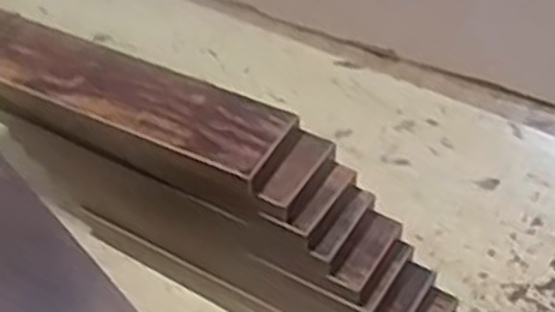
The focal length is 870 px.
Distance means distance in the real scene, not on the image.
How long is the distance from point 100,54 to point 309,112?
23.3 centimetres

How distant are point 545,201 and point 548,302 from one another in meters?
0.095

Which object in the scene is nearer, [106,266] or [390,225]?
[390,225]

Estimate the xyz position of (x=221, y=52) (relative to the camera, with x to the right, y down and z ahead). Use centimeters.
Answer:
(-5.3, -9.7, 81.3)

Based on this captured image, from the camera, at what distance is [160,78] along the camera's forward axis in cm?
55.3

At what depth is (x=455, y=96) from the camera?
782 millimetres

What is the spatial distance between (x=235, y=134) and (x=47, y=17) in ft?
1.433

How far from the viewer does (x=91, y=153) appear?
0.581 metres

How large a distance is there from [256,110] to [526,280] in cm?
24.5

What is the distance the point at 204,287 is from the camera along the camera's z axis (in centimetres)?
60.9

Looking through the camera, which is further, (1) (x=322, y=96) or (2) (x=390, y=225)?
(1) (x=322, y=96)

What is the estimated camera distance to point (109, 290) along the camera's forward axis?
1.397 ft

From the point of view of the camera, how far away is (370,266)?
53.0cm

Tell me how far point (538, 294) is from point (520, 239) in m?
0.051

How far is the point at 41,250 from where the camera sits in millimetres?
437

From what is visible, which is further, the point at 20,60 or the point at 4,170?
the point at 20,60

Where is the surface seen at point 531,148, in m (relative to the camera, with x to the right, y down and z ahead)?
(0.211, -0.006, 0.727)

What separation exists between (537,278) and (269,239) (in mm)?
219

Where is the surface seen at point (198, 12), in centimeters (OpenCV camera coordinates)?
(-7.8, -14.3, 85.6)

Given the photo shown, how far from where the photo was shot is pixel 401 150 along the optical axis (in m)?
0.723

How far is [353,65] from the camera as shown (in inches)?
31.48

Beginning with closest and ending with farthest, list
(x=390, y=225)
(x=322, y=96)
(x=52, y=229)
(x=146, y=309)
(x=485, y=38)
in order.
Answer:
(x=52, y=229), (x=390, y=225), (x=146, y=309), (x=322, y=96), (x=485, y=38)

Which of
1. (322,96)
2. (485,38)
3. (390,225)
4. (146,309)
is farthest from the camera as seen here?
(485,38)
